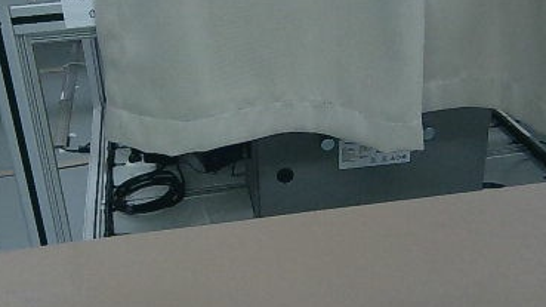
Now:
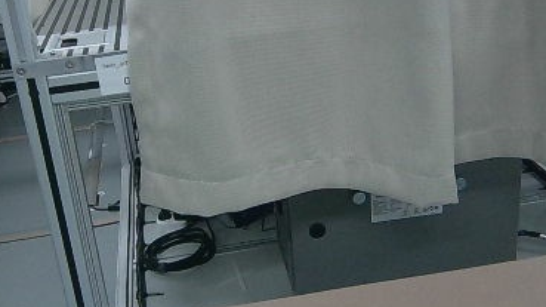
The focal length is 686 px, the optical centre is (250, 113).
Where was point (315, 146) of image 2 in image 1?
[284, 88]
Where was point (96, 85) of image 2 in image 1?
[61, 17]
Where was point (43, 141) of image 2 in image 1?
[4, 73]
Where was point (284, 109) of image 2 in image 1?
[254, 49]
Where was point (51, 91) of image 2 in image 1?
[13, 21]
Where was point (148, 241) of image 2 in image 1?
[117, 182]
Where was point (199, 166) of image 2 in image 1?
[165, 105]
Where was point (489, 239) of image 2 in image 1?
[454, 189]
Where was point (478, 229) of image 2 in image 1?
[444, 179]
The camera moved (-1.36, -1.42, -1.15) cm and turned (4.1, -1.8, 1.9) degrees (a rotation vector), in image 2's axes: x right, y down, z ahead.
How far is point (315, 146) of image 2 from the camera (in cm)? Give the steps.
Match in image 1: (284, 88)
Lens distortion: small
Corrected for the turn = (284, 88) rotated by (-4.1, 1.8, -1.9) degrees = (306, 136)
Disparity in y = 136 - 146 = -10 px
Pixels from centre = 136 - 113 = 23 px
Depth = (focal length · move down - pixels from centre · move ahead) / disparity = (686 · (-1.42) - 23 · (-1.15)) / (-10) = (-974.12 - (-26.45)) / (-10) = -947.67 / (-10) = 94.8 cm
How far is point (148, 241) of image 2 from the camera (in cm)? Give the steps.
Match in image 1: (117, 182)
Lens distortion: small
Corrected for the turn = (117, 182) rotated by (-4.1, 1.8, -1.9) degrees = (141, 236)
Disparity in x = 141 - 148 = -7 px, too small to triangulate
Depth by eye ≈ 176.6 cm
